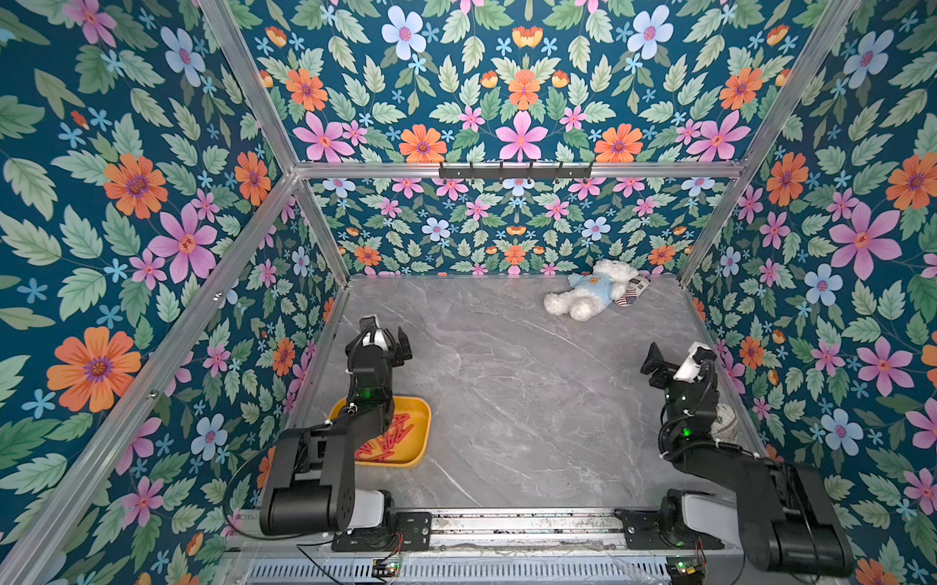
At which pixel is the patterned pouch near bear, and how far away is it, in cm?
(636, 285), 115.9 cm
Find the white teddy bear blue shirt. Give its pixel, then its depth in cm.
(586, 295), 108.4 cm
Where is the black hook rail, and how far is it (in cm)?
(448, 171), 93.4 cm
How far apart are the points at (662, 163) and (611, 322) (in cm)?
46.5
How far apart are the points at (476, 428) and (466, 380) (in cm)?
14.0
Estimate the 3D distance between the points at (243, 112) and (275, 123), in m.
0.068
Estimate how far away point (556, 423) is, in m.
0.908
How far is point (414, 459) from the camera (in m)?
0.788
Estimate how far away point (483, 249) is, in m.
1.182
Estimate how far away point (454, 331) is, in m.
1.089
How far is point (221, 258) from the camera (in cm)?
72.7
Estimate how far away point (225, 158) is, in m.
0.743
